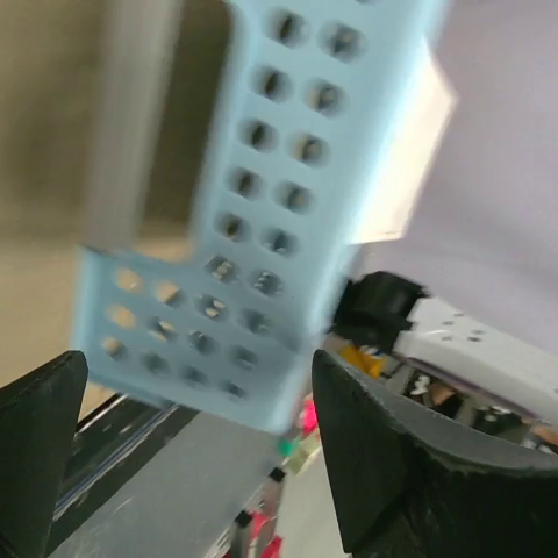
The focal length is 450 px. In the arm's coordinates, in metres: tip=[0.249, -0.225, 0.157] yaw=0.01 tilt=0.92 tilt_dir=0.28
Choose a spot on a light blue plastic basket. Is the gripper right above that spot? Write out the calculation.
Light blue plastic basket: pixel (322, 70)
Where the gripper would land: (99, 302)
Error right in the image ≈ 0.052 m
Error up in the image ≈ 0.080 m
Image right, in the arm's axes = (cos(yaw), sin(yaw)) = (cos(0.01), sin(0.01)) = (1.000, 0.010)
Image up, in the arm's axes = (-sin(yaw), cos(yaw)) = (-0.010, 1.000)
Move = error right × image right + error up × image up = 0.052 × (1.000, 0.010) + 0.080 × (-0.010, 1.000) = (0.051, 0.081) m
Target = tip + move = (0.249, -0.225) + (0.051, 0.081) = (0.300, -0.144) m
Distance to move = √(0.051² + 0.081²) = 0.096 m
Lined up (within 0.02 m)? 0.096 ≥ 0.02, so no
